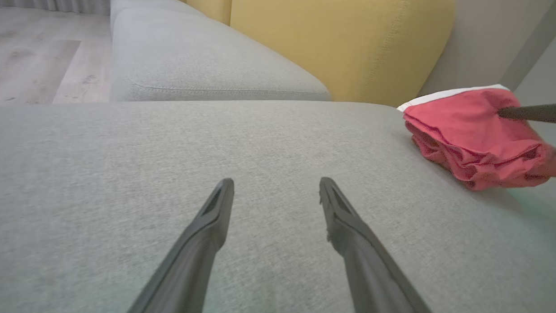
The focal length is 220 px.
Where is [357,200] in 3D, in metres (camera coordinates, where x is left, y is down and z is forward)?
(-0.068, 0.038, 0.187)

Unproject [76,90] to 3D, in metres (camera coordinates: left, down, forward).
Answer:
(0.943, -0.310, 0.994)

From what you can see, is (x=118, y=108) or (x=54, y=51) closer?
(x=118, y=108)

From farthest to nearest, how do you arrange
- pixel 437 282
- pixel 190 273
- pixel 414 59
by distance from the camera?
pixel 414 59, pixel 437 282, pixel 190 273

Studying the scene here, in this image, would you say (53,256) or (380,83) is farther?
(380,83)

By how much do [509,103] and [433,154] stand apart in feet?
0.414

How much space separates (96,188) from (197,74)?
389mm

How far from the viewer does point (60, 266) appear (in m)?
0.098

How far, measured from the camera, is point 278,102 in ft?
1.218

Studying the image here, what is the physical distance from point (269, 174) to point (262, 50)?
27.46 inches

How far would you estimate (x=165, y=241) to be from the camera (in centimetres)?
12.0

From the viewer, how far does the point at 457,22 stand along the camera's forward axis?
667 mm

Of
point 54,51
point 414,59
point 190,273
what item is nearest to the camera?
point 190,273

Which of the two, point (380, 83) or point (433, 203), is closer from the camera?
point (433, 203)

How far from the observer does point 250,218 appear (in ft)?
0.480

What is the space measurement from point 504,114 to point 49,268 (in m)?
0.472

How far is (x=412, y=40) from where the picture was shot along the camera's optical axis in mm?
602

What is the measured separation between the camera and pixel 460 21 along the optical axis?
659mm

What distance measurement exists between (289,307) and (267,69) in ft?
1.883

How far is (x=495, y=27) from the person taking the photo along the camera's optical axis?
590 mm

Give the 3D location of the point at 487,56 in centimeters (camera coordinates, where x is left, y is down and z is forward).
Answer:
(-60.0, -28.8, 61.5)

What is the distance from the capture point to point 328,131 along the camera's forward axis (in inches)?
11.41

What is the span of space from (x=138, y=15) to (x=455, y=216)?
1180 mm
